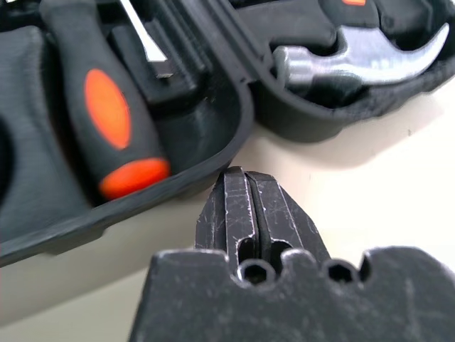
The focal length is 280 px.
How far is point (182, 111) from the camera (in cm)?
12.3
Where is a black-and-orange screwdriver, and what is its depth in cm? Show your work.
Position in the image: (112, 125)
Edge pixels: (67, 104), (131, 80)
Size in pixels = √((131 - 67)² + (104 - 80)²) = 68 px
Physical size ≈ 2.5 cm
Depth = focal length × physical size / size in pixels = 280 × 2.5 / 68 = 10.3 cm
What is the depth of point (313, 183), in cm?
12.4
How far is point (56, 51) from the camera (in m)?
0.109
